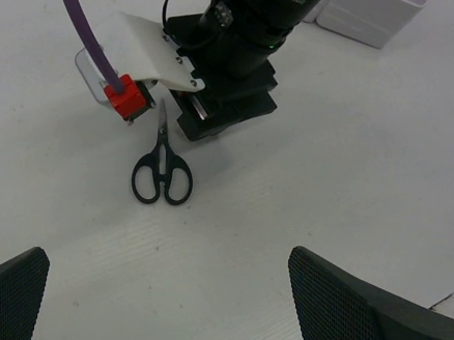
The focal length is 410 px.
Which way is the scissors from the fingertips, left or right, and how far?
2.4 centimeters left
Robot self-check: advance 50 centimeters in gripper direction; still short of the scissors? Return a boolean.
False
